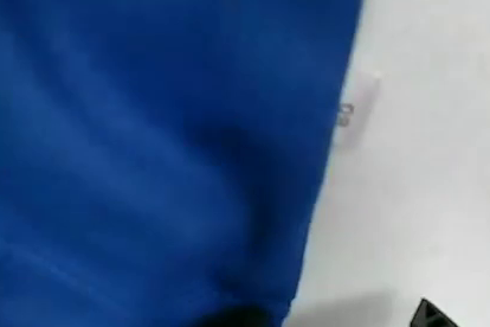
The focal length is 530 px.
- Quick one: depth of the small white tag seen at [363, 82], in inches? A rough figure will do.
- 4 in.
